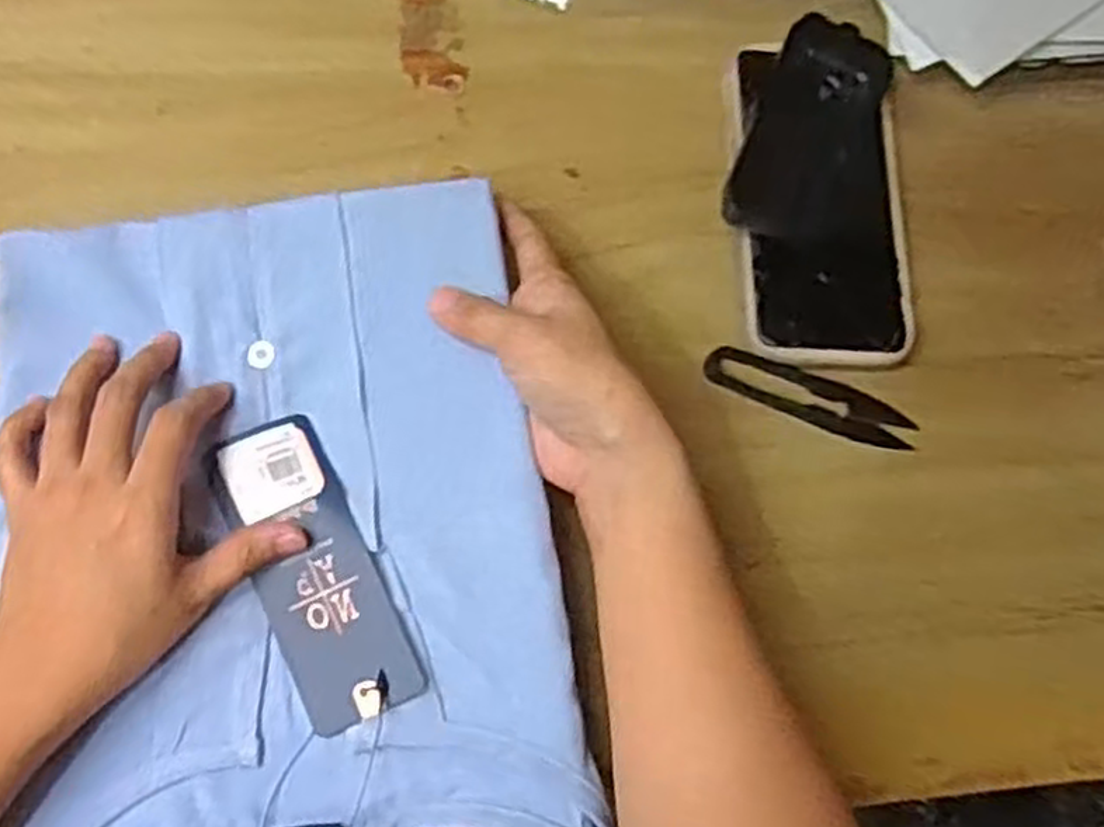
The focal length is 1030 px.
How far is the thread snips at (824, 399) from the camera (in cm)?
46.1
